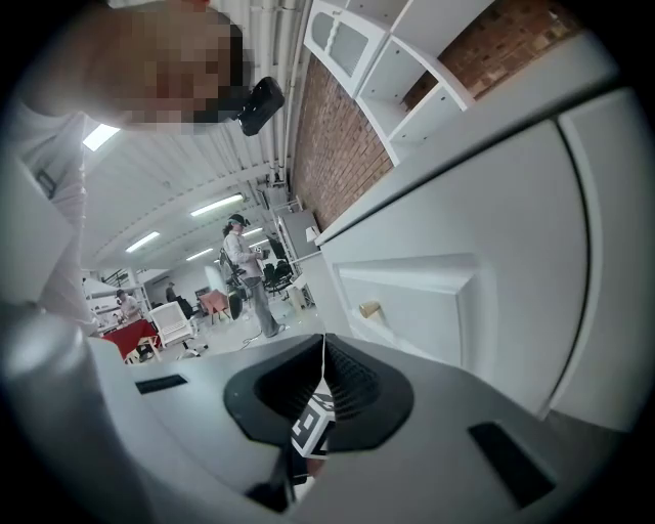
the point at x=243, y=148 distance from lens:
213 cm
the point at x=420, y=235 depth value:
10 cm
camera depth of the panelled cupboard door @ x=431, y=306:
11 cm
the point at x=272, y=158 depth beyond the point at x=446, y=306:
213 cm
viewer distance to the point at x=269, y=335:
170 cm
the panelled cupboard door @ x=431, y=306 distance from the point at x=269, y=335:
198 cm
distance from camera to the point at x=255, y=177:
279 cm
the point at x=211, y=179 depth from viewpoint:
245 cm
